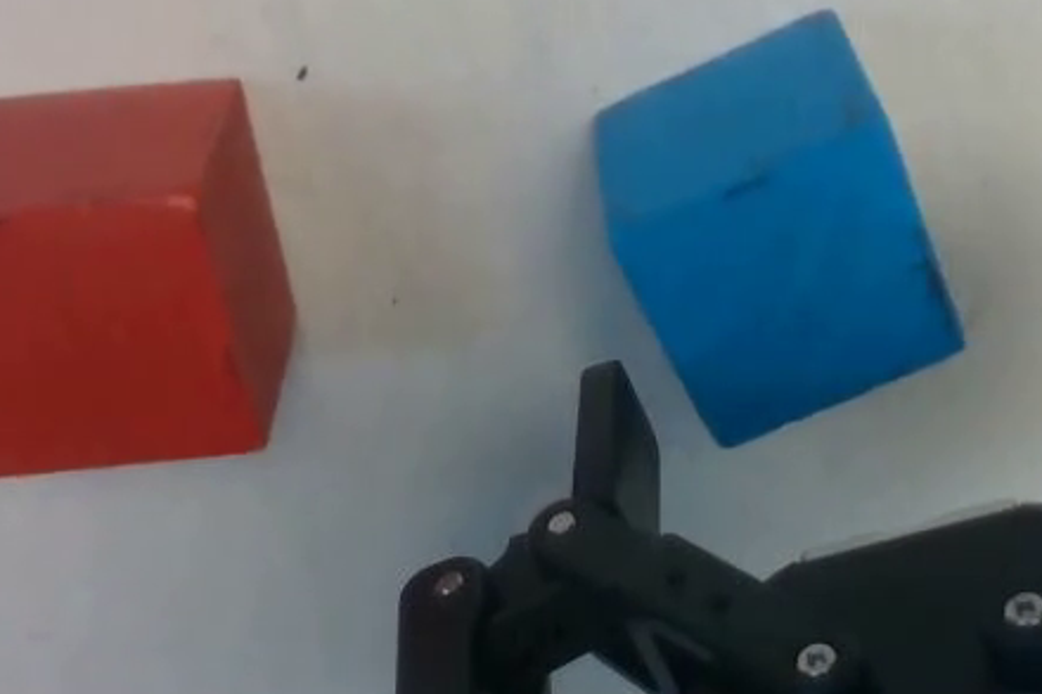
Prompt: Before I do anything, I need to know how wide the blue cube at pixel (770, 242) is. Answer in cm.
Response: 4.8

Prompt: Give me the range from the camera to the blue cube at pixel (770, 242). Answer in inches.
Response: 9.2

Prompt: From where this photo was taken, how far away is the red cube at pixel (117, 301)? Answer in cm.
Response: 23.0

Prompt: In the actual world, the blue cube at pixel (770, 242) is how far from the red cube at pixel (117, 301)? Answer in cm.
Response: 10.4

